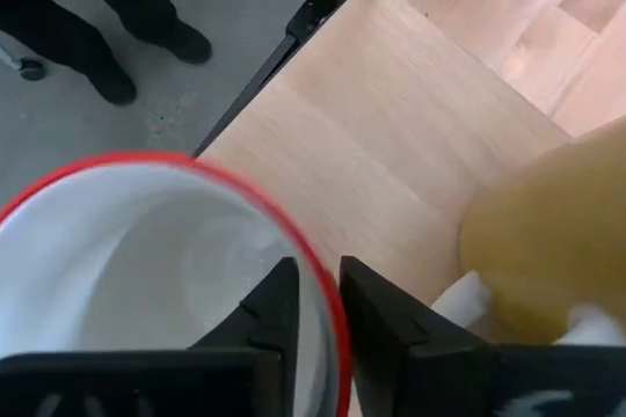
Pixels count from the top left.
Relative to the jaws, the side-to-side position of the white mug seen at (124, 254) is 6.8 cm left.
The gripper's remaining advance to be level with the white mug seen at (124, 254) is 2.3 cm.
